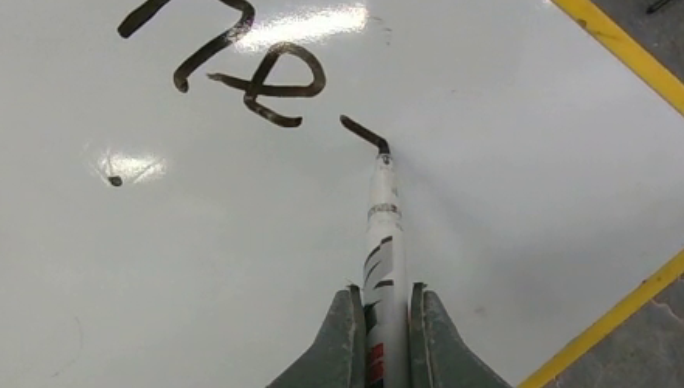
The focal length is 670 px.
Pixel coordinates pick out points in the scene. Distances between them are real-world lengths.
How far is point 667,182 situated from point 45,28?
0.571 ft

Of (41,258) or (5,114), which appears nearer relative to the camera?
(5,114)

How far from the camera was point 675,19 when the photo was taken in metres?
0.40

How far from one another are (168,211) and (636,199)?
0.14 meters

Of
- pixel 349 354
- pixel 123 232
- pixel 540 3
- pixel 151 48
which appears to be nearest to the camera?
pixel 349 354

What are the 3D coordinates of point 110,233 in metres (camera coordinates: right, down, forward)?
(-0.071, 0.013, 0.213)

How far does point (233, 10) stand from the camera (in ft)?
0.57

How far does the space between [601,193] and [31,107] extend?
0.534 ft

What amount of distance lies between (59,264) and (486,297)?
0.14 m

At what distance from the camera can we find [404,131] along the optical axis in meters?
0.18

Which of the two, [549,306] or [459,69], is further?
[549,306]

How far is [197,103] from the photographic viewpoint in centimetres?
18.8

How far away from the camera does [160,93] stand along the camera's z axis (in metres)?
0.19

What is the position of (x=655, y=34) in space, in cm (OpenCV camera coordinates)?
(19.3, -9.8, 40.0)

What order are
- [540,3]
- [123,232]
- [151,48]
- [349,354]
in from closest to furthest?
1. [349,354]
2. [540,3]
3. [151,48]
4. [123,232]

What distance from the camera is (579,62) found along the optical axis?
0.17 m

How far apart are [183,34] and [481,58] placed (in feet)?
0.25

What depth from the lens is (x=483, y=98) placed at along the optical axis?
174 millimetres

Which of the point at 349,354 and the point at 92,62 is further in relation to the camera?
the point at 92,62

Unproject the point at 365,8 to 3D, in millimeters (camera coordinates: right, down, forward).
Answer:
(6, -46, 169)

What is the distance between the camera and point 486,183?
0.608ft

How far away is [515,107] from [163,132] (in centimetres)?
9.8

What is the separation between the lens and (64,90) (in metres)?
0.20
